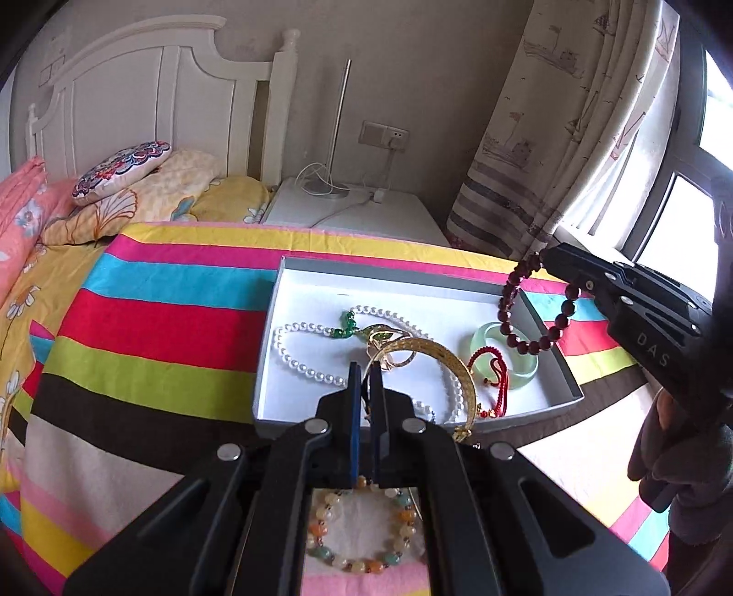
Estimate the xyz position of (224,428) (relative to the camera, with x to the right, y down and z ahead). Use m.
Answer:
(-0.097, 0.088, 0.164)

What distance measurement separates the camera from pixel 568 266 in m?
0.137

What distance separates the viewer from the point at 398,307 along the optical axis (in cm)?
29.1

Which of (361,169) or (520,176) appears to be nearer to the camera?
(520,176)

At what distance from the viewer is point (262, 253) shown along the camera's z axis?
0.319 m

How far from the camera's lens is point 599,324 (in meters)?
0.382

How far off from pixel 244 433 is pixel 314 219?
62.9 cm

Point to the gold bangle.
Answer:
(451, 367)

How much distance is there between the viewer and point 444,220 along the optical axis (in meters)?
1.132

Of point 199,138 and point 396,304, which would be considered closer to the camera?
point 396,304

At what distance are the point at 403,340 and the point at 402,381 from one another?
79 millimetres

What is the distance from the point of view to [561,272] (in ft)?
0.467

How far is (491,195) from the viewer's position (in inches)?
28.35

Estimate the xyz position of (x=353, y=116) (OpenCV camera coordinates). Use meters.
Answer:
(-0.041, -0.642, 0.828)

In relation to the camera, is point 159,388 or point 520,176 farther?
point 520,176

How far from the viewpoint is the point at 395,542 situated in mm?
128

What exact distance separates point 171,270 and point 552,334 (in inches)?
14.41

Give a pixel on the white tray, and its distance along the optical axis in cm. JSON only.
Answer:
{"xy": [566, 388], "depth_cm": 22.7}

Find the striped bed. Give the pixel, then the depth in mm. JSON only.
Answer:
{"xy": [151, 321], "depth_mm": 209}

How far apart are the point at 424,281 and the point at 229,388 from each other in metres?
0.223
